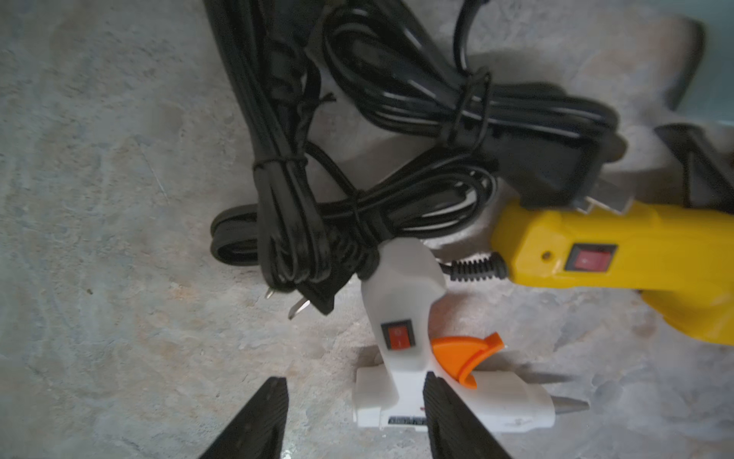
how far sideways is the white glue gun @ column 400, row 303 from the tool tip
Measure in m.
0.014m right.
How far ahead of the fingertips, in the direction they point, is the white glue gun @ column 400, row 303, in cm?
0.5cm.
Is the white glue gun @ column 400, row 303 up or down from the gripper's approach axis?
Up.
